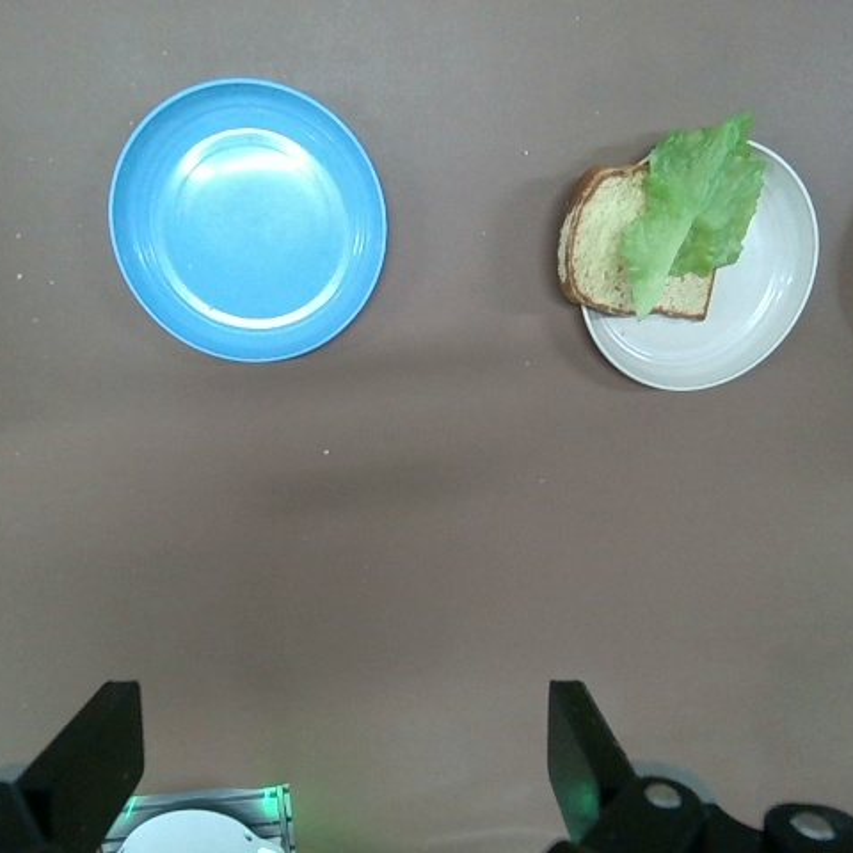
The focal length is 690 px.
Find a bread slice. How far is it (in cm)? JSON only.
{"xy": [608, 199], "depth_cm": 49.3}
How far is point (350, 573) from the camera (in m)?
0.624
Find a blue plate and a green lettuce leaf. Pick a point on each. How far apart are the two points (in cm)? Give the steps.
Blue plate: at (249, 205), depth ~ 51.1 cm
Green lettuce leaf: at (708, 176), depth ~ 49.1 cm
Difference in the image plane ~ 33.3 cm
Depth difference = 51.1 - 49.1 = 2.0 cm
Total distance = sqrt(difference in the image plane**2 + depth difference**2) = sqrt(33.3**2 + 2.0**2) = 33.4 cm
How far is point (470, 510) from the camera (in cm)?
61.6
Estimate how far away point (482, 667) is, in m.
0.670
